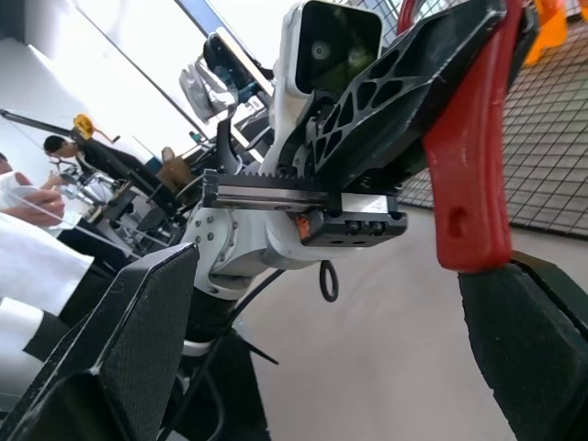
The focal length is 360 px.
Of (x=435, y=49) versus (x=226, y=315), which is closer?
(x=435, y=49)

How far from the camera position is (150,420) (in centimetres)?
6.7

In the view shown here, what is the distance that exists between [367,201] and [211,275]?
0.482ft

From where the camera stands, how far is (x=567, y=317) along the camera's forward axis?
6.1 cm

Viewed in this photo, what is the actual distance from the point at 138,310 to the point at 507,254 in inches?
2.98

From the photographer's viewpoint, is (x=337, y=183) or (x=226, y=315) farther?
(x=226, y=315)

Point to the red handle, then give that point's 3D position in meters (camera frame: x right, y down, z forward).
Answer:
[473, 184], at (0.037, -0.007, 0.074)

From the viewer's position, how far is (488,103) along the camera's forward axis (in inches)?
2.83

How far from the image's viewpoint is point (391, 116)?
0.276ft

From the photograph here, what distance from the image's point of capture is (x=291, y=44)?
0.162 meters

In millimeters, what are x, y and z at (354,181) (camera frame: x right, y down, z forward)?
(21, -13, 122)

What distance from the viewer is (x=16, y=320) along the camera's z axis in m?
0.259

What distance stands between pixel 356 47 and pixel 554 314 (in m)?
0.141

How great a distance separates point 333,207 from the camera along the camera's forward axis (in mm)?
126

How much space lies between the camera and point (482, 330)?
8.1cm

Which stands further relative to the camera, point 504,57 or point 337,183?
point 337,183

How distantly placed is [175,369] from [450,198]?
0.072 m

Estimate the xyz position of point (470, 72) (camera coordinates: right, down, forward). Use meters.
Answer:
(0.036, -0.030, 0.073)
